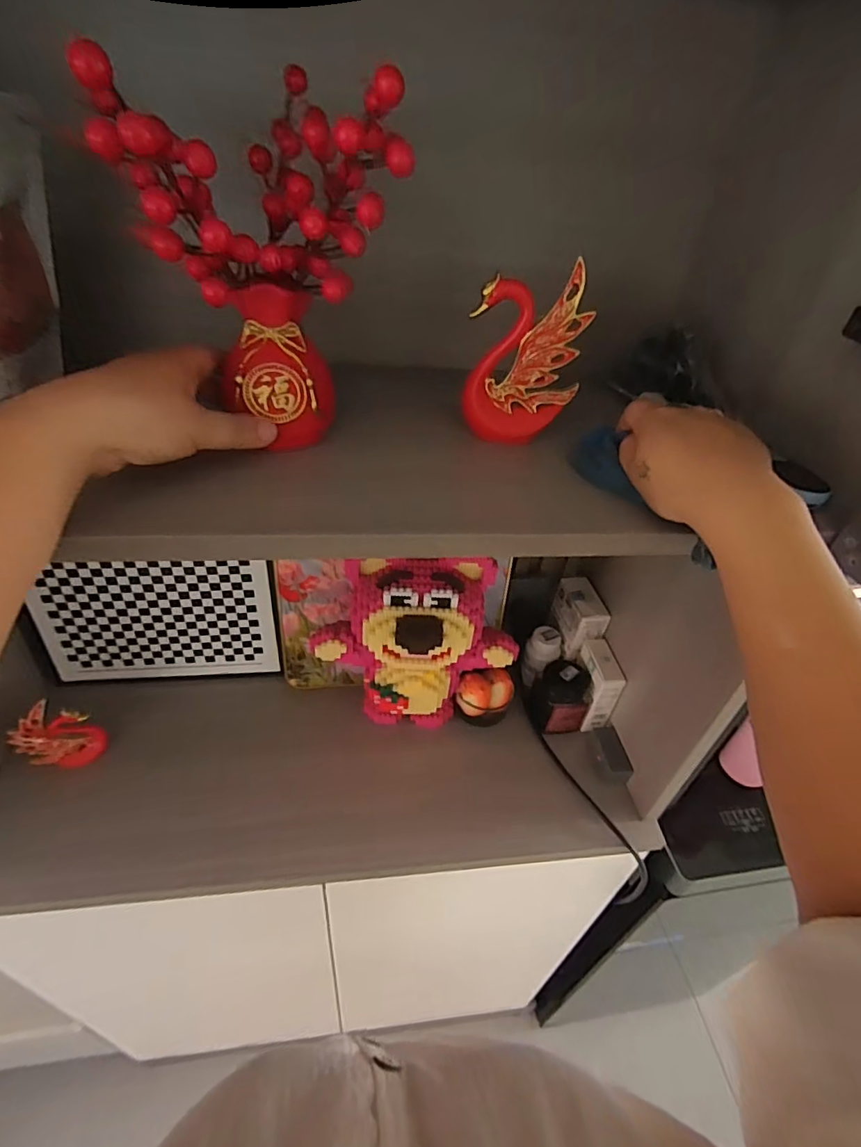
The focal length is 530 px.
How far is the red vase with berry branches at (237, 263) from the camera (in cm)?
32.8
